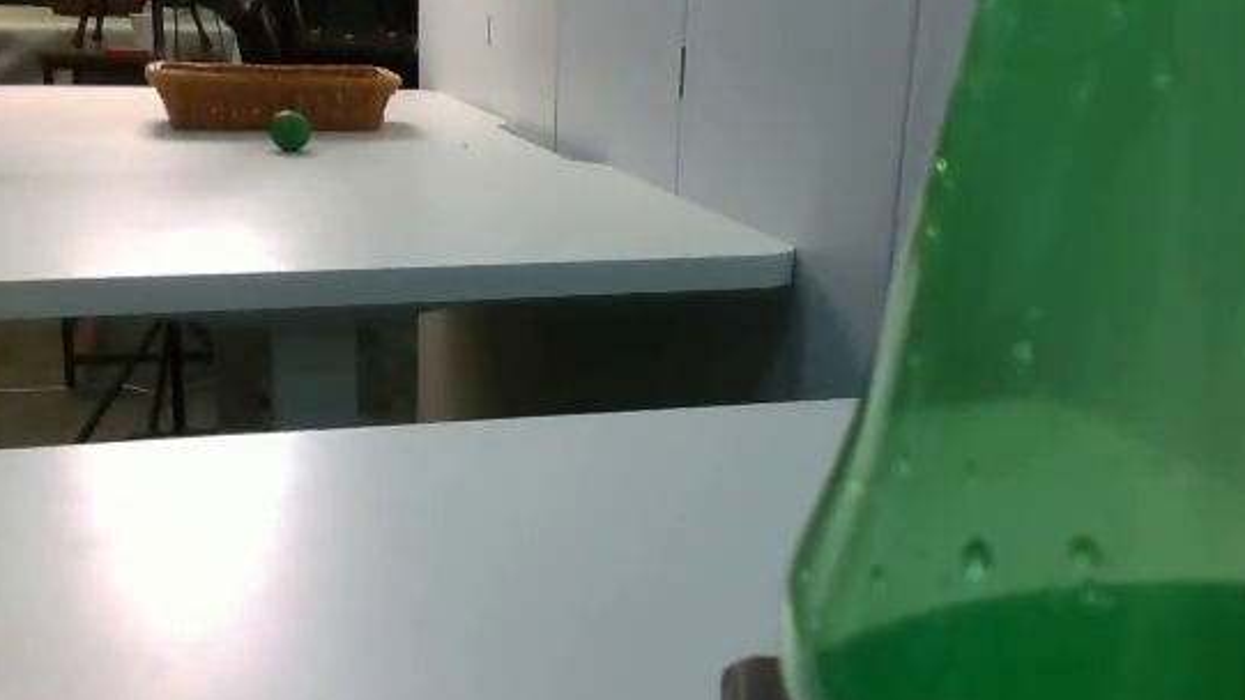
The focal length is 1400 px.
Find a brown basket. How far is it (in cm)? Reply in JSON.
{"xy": [203, 95], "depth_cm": 163.5}
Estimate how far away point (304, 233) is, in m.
1.052
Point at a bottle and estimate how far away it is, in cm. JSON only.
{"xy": [1048, 602], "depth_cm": 7.7}
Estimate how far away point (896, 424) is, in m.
0.088
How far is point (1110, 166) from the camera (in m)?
0.075
